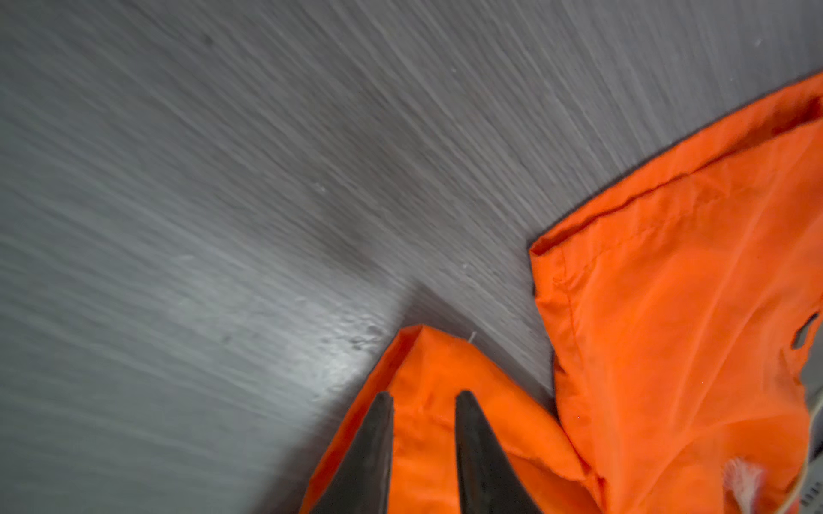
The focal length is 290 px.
Query: how much to nudge the hand left or right for the orange cloth at (678, 273)
Result: right by 15.8 cm
Query: how far ahead along the gripper direction is the orange cloth at (678, 273)
Result: about 8.5 cm
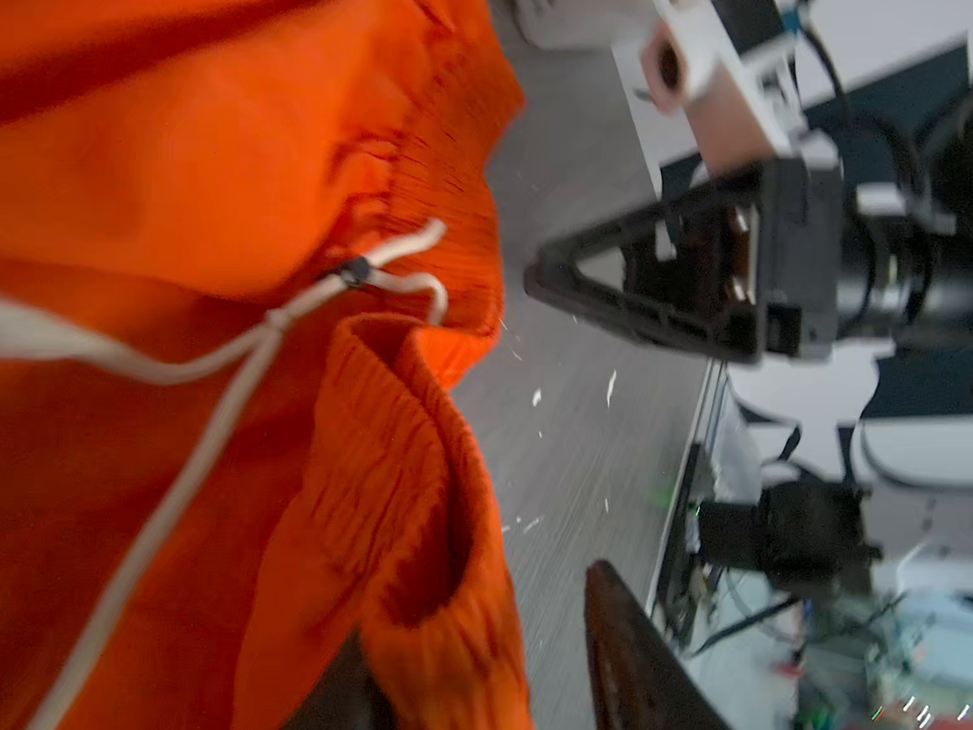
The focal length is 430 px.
Query: how much to nudge the hand left or right for the white drawstring at (260, 340)
Result: left by 7.4 cm
Query: how far ahead along the gripper direction is the orange cloth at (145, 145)
Result: about 4.3 cm
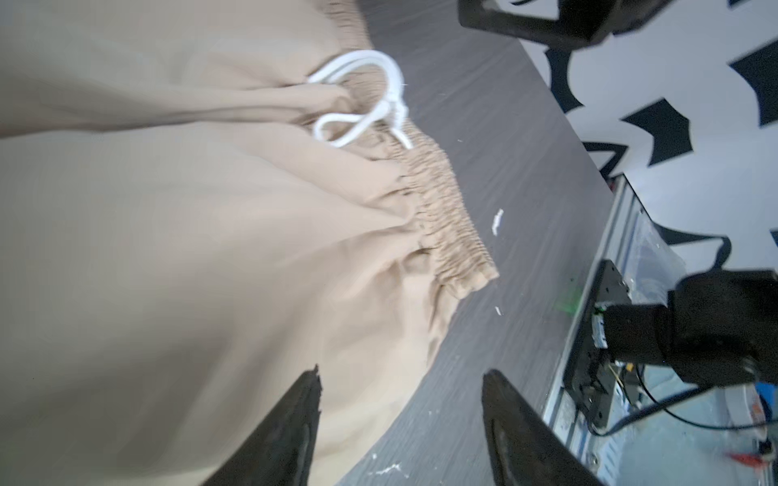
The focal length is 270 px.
Query: how far ahead along the gripper direction is the white drawstring
Result: about 15.0 cm
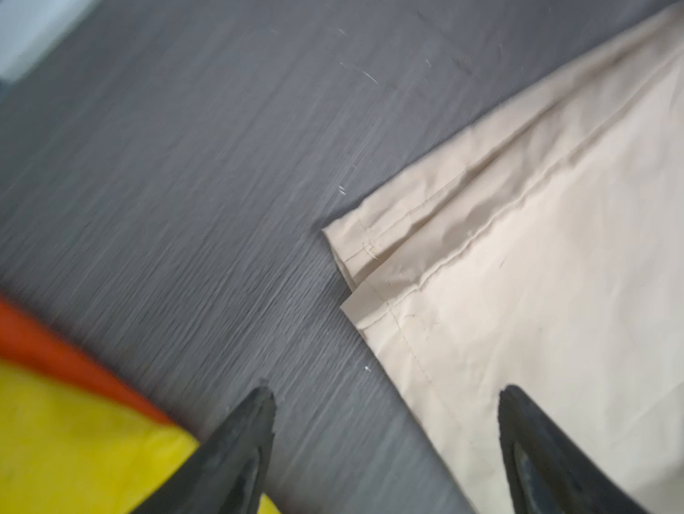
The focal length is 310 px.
Query: how far ahead along the gripper direction is the beige shorts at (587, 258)
Result: about 12.7 cm
